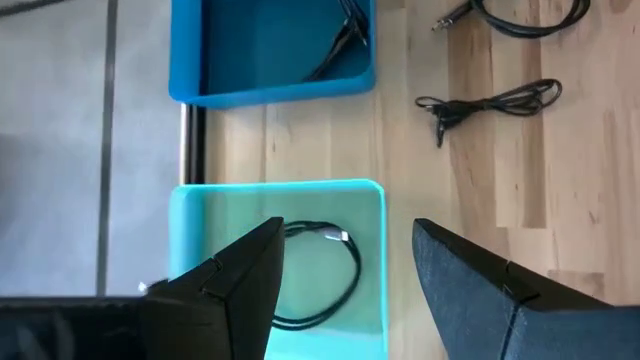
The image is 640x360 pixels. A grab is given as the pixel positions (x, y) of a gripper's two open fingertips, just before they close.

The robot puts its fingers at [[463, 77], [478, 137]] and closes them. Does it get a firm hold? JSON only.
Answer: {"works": true}

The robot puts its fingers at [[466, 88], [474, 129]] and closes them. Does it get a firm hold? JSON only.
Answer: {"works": true}

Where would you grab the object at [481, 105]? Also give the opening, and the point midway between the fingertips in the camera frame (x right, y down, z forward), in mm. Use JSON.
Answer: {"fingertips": [[484, 90], [489, 123]], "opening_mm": 35, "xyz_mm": [172, -80, 336]}

